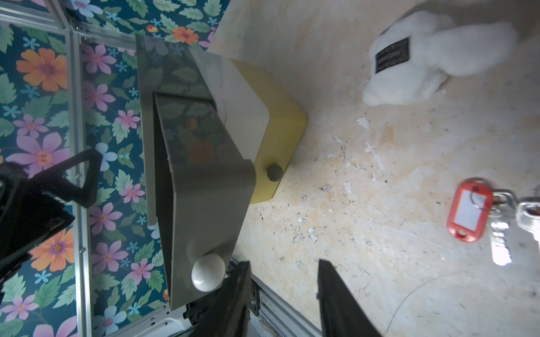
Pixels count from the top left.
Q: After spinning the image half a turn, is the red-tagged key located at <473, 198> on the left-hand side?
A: yes
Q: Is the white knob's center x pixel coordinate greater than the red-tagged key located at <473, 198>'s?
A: no
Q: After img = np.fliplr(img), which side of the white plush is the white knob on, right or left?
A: right
